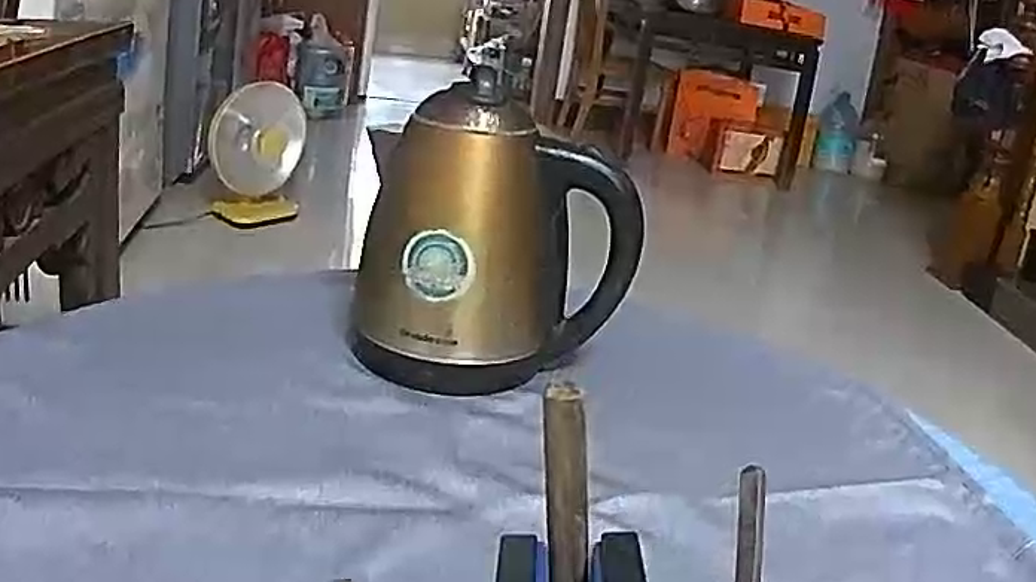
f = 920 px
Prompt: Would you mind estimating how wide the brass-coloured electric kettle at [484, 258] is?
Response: About 20.5 cm

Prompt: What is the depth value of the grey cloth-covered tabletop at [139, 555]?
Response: About 45.6 cm

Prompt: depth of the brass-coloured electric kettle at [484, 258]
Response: About 66.1 cm

